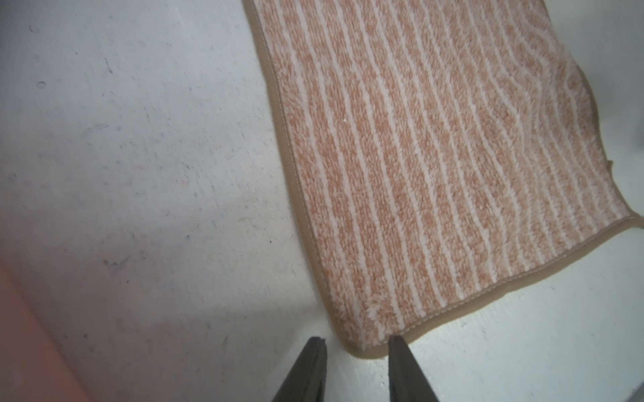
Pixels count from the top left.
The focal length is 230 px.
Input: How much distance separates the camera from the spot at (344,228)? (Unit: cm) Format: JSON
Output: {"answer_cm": 13}
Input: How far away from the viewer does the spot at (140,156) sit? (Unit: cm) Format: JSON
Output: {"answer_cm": 12}
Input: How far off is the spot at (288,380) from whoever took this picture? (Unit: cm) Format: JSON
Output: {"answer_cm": 7}
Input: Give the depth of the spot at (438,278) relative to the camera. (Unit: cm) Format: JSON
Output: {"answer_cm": 13}
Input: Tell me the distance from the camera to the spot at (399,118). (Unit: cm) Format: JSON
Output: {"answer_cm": 15}
